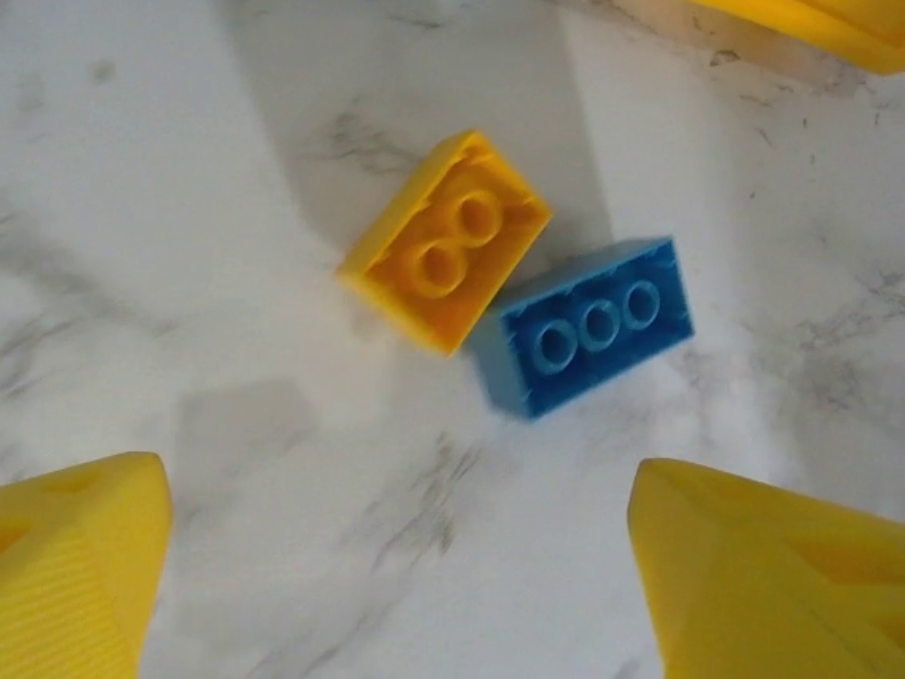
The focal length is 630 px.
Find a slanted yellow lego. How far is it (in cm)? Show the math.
Position in the image: (450, 237)
Edges: (389, 317), (511, 168)
Size in pixels = sqrt((511 - 389)**2 + (317 - 168)**2) = 193 px
True size ~ 4.9 cm
Distance from the camera = focal length * true size / size in pixels = 630 * 4.9 / 193 = 16.0 cm
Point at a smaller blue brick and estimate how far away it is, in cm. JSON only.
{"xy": [567, 329], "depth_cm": 16.7}
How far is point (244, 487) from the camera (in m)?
0.16
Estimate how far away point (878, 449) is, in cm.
26.3
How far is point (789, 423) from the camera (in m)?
0.24
